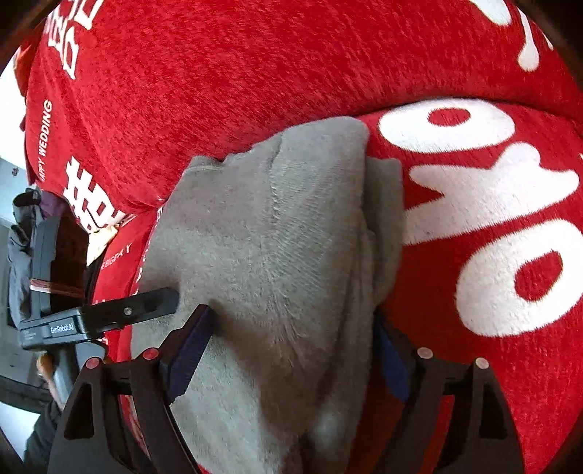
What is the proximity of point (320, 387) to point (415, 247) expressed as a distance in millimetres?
87

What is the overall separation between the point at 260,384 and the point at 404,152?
0.552ft

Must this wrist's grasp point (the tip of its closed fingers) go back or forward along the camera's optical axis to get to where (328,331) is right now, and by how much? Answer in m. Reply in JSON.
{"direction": "back", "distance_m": 0.037}

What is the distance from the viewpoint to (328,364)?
89mm

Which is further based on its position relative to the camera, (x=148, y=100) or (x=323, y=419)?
(x=148, y=100)

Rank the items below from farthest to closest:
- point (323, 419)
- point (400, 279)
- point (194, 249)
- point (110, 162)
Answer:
point (110, 162), point (194, 249), point (400, 279), point (323, 419)

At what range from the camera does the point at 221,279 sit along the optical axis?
0.416 feet

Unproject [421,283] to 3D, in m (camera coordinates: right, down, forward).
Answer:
(0.070, 0.019, 0.102)

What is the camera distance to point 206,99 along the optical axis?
0.536 ft

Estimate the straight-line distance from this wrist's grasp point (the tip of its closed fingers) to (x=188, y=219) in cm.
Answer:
10.5

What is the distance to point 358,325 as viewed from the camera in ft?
0.313

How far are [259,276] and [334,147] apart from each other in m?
0.086

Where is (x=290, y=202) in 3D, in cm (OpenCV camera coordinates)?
(0.2, -2.5, 12.1)

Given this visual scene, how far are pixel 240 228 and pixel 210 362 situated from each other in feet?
0.269

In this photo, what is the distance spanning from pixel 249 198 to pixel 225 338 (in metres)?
0.087

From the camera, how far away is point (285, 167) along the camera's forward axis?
13.5 cm

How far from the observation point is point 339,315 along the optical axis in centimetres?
9.5

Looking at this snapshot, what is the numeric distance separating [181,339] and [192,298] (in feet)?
0.176

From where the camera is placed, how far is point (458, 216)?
101 millimetres

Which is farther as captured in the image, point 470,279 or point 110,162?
point 110,162

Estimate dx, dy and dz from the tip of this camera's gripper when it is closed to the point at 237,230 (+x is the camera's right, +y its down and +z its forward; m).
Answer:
(-0.031, -0.047, 0.005)

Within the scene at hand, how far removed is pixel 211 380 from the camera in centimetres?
10.6

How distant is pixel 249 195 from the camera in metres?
0.143

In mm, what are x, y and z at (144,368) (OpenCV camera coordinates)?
(-51, 43, 60)

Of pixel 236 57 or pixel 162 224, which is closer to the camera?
pixel 236 57

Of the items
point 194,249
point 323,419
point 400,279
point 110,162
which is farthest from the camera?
point 110,162

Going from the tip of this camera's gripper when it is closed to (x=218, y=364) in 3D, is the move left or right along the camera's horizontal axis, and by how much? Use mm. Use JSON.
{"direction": "left", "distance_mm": 39}
